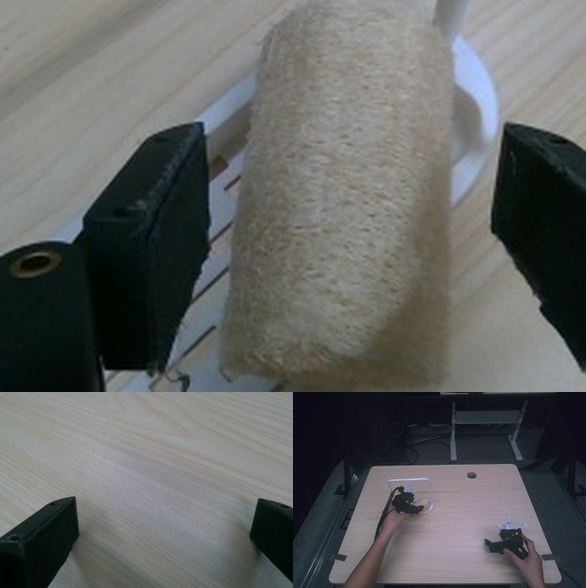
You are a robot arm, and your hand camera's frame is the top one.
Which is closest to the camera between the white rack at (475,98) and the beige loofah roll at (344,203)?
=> It looks like the beige loofah roll is nearer.
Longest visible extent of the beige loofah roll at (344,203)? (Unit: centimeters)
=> About 7.5 centimeters, I think.
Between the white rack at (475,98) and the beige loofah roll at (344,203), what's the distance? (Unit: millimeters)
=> It's about 66 millimeters.
